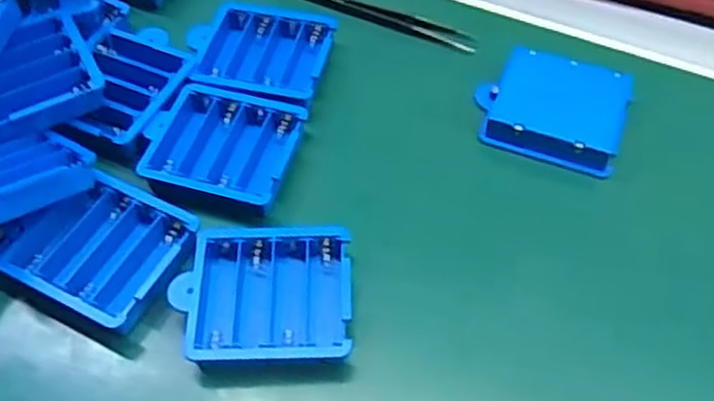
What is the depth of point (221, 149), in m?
0.372
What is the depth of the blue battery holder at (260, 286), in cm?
33.1
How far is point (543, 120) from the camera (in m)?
0.391
